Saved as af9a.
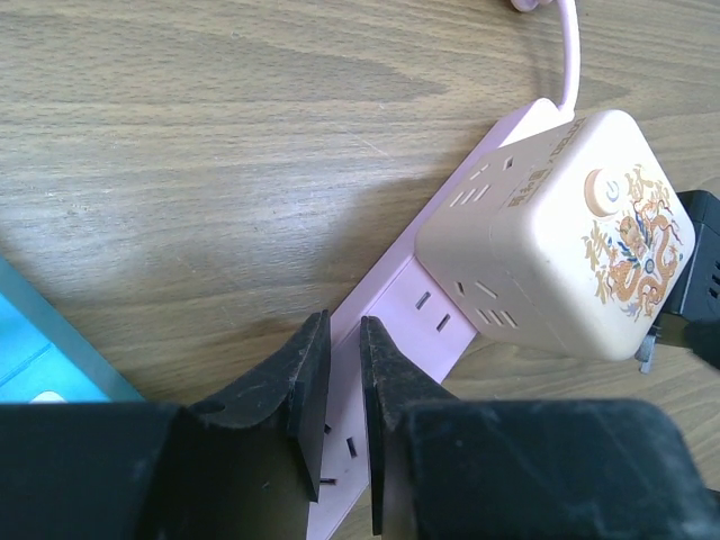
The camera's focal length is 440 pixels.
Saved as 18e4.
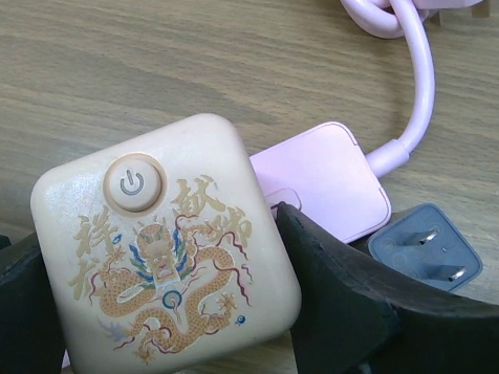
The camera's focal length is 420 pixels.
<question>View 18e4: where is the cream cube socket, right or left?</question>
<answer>left</answer>
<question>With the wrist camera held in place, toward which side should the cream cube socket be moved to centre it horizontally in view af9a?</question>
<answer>left</answer>
